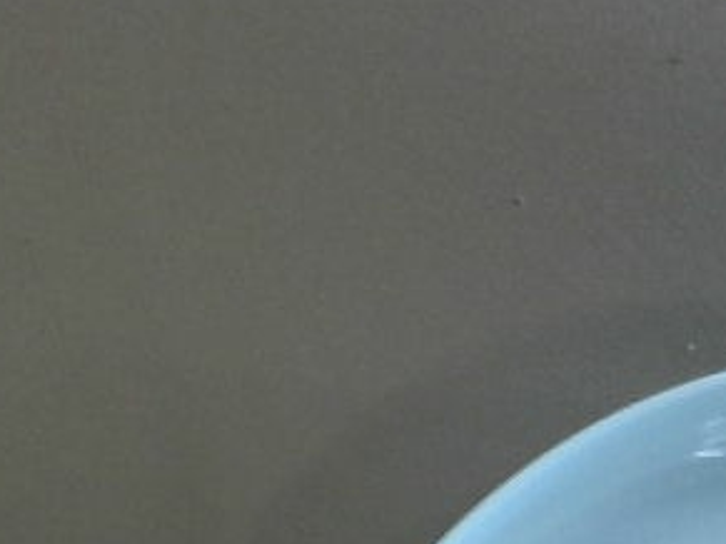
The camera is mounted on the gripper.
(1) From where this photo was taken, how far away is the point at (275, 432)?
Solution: Its depth is about 17.0 centimeters.
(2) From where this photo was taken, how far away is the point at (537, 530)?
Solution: Its depth is about 16.3 centimeters.
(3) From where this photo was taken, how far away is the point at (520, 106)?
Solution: Its depth is about 19.3 centimeters.
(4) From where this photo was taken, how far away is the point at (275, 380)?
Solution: Its depth is about 17.3 centimeters.
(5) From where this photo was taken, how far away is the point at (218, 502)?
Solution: Its depth is about 16.6 centimeters.
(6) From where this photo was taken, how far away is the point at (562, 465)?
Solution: Its depth is about 16.3 centimeters.
